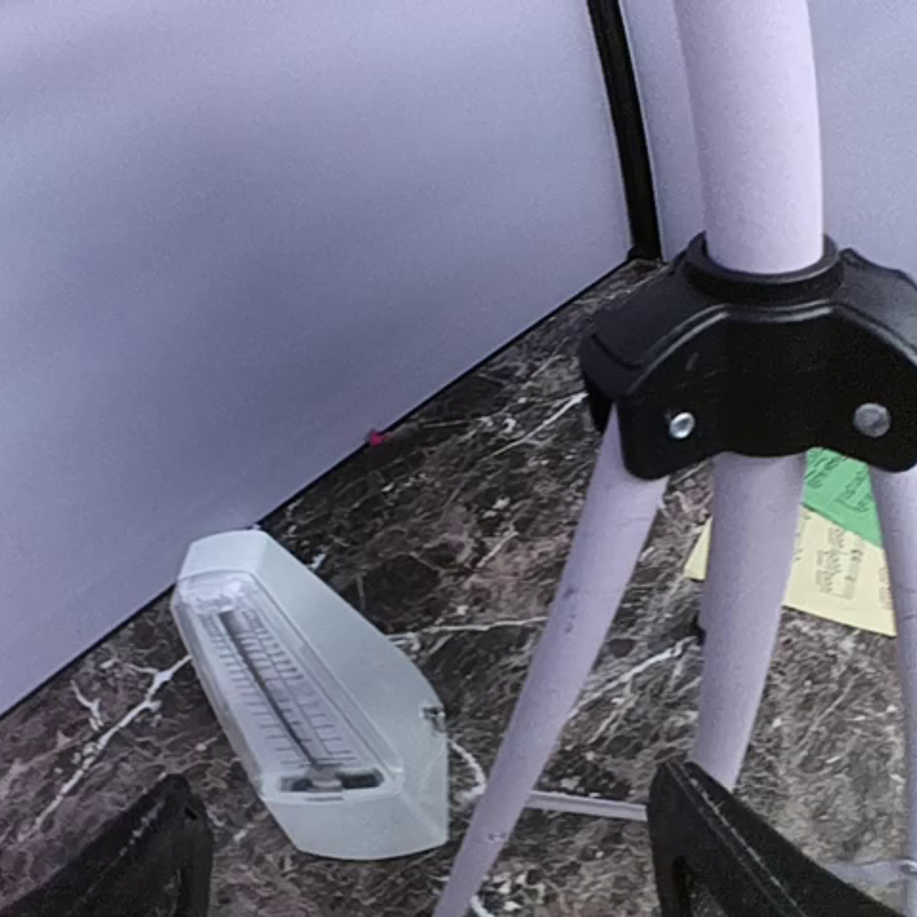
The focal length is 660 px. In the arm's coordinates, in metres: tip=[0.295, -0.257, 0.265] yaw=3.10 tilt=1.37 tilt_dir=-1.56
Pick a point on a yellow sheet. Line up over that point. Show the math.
Yellow sheet: pixel (839, 574)
Spot straight below the gripper: below the picture
Gap right in the picture ≈ 0.218 m
Gap up in the picture ≈ 0.214 m
Picture right, in the arm's axes = (cos(yaw), sin(yaw)) = (cos(3.10), sin(3.10)) = (-0.999, 0.042)
Picture up, in the arm's axes = (-sin(yaw), cos(yaw)) = (-0.042, -0.999)
Move = gap right × picture right + gap up × picture up = 0.218 × (-0.999, 0.042) + 0.214 × (-0.042, -0.999) = (-0.227, -0.205) m
Target = tip + move = (0.295, -0.257) + (-0.227, -0.205) = (0.068, -0.462) m
Distance to move = √((-0.227)² + (-0.205)²) = 0.306 m
Already lined up (within 0.02 m)? 0.306 ≥ 0.02, so no
